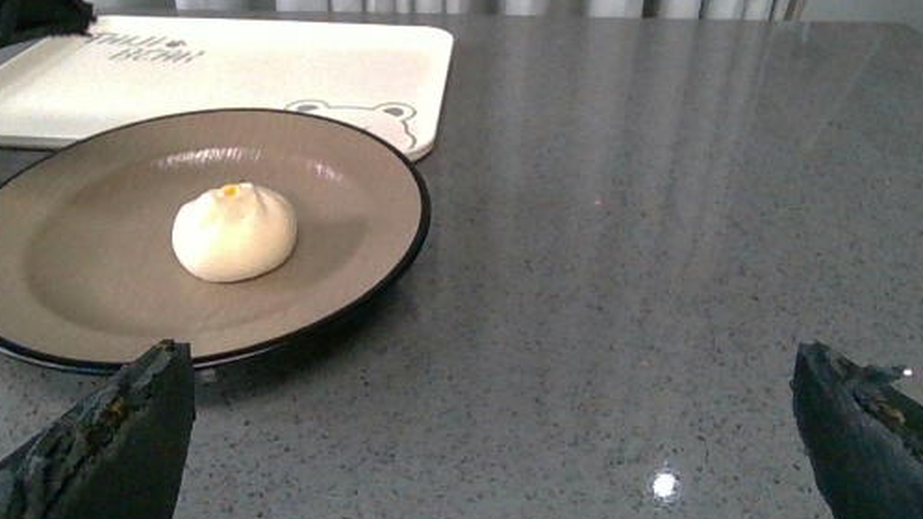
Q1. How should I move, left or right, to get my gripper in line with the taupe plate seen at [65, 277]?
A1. Left

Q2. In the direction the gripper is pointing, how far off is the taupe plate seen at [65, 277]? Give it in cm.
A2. 20.3 cm

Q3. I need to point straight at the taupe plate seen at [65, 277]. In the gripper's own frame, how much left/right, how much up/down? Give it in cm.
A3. Left 17.3 cm, then down 13.4 cm

